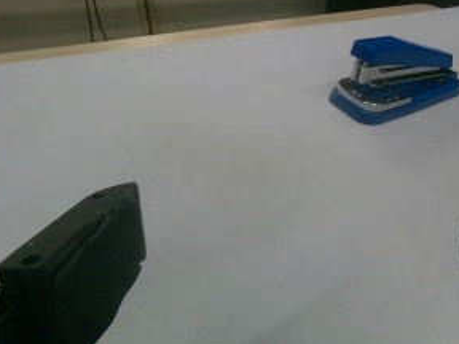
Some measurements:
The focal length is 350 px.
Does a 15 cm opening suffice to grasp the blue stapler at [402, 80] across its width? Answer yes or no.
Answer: Yes.
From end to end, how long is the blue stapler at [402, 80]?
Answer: 11.5 cm.
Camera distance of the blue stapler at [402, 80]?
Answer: 29.6 cm.
